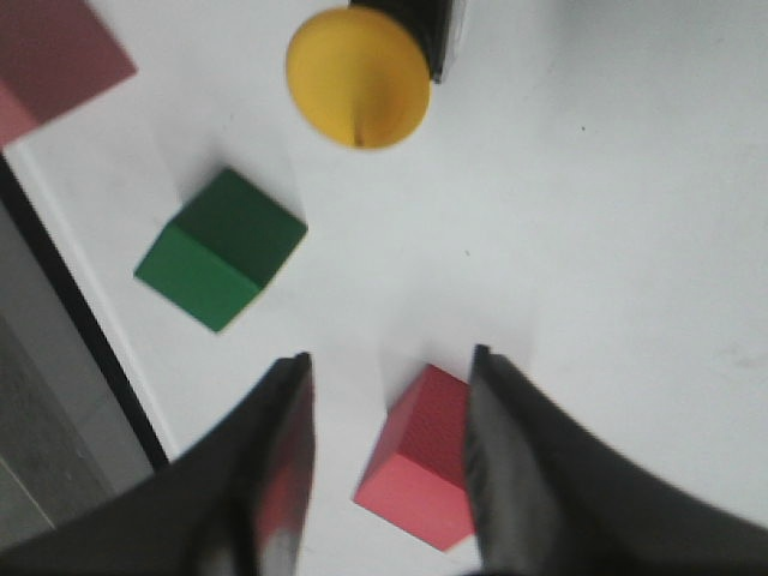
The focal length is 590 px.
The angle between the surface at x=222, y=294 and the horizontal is 2°.
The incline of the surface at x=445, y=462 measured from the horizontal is 89°.
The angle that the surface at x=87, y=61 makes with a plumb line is 1°.
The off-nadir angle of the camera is 46°.
